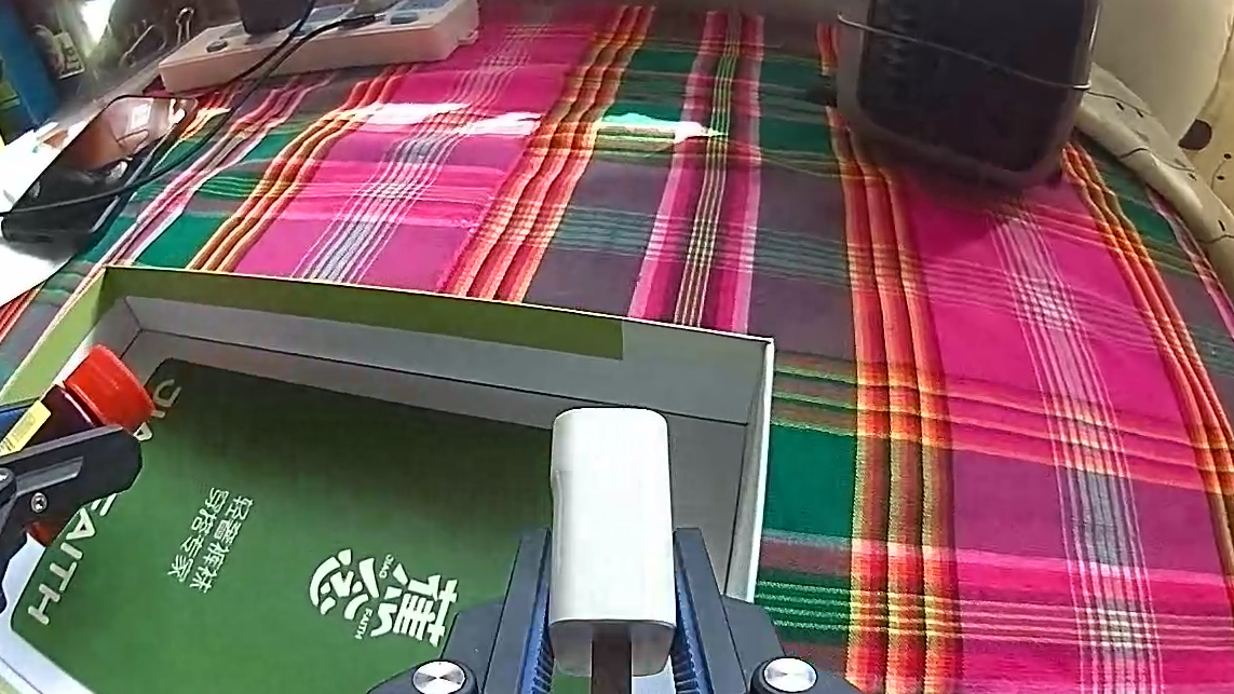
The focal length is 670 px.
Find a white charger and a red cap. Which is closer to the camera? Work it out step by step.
White charger: pixel (610, 582), depth ~ 9.7 cm
Red cap: pixel (100, 382), depth ~ 15.0 cm
Compare the depths: 9.7 < 15.0
Closer to the camera: white charger
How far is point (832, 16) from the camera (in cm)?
40.9
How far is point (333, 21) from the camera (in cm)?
38.7
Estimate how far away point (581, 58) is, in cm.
36.4
